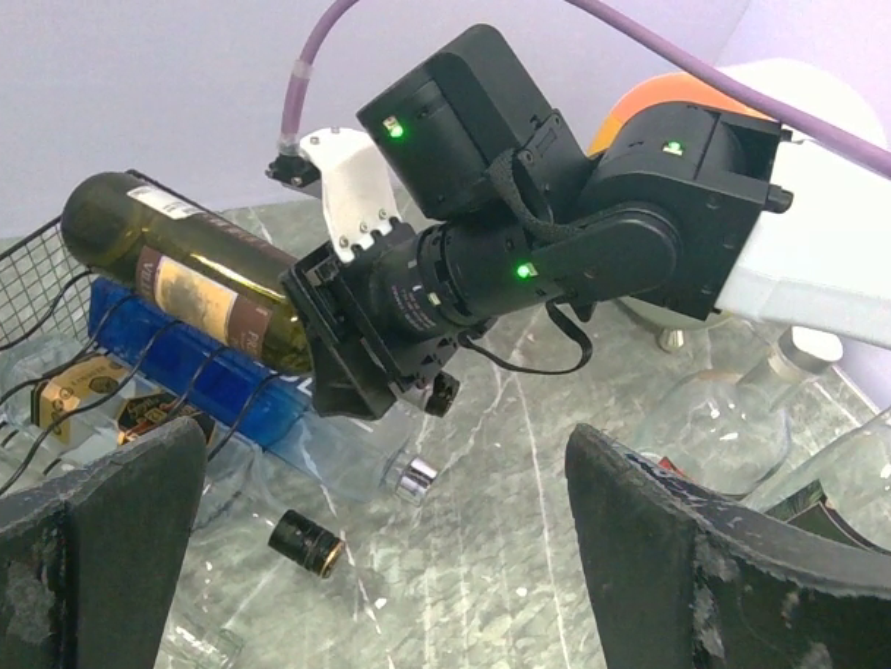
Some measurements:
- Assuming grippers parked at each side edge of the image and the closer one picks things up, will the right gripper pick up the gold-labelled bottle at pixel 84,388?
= no
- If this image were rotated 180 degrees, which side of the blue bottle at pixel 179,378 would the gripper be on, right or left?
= left
